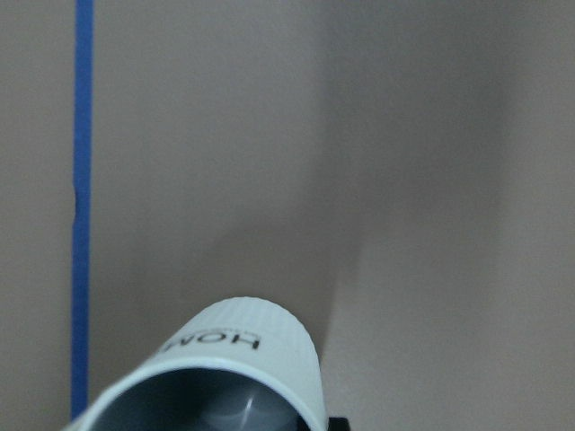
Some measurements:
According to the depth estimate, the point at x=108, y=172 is 8.7 in from the camera.
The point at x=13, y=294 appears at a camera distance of 9.1 in.
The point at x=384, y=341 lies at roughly 8.6 in from the camera.
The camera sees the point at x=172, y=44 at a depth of 8.4 in.
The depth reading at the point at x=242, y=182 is 8.6 in.
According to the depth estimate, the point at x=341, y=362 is 8.7 in from the camera.
